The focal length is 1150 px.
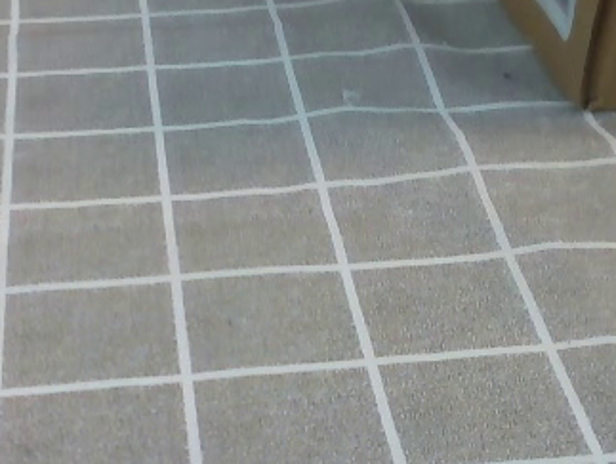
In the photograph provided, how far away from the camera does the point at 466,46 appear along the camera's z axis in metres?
0.437

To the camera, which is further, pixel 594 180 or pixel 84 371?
pixel 594 180

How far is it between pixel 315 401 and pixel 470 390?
0.132ft

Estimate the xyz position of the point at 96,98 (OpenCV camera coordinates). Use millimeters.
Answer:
(-73, -46, 403)

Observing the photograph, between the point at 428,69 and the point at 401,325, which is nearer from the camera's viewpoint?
the point at 401,325

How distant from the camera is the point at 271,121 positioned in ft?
1.292

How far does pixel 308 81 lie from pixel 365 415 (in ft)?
0.531

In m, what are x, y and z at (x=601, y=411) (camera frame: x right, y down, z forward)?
(0.074, 0.045, 0.292)

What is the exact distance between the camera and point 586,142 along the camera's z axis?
389 mm

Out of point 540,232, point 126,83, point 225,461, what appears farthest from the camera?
point 126,83

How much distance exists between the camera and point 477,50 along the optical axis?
0.435 meters

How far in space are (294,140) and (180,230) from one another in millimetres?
60

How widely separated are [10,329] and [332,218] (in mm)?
102

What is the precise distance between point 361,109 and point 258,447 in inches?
6.22

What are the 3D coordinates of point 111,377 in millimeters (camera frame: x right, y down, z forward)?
(-51, 37, 296)

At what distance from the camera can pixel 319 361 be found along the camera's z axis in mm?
303

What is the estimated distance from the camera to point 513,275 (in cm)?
33.3

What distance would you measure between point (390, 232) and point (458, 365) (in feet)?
0.193

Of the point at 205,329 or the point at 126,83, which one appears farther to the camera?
the point at 126,83

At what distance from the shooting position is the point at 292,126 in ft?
1.286

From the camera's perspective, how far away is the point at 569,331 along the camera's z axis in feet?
1.036

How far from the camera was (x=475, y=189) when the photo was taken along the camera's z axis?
366 mm

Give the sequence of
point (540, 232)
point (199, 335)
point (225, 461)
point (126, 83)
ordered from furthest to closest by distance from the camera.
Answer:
1. point (126, 83)
2. point (540, 232)
3. point (199, 335)
4. point (225, 461)
